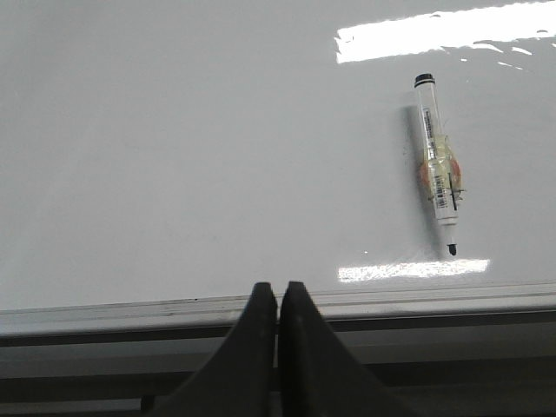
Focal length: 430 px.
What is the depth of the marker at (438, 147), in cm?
31.9
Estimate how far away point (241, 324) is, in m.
0.090
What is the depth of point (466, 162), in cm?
33.5
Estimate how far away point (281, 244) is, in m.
0.330
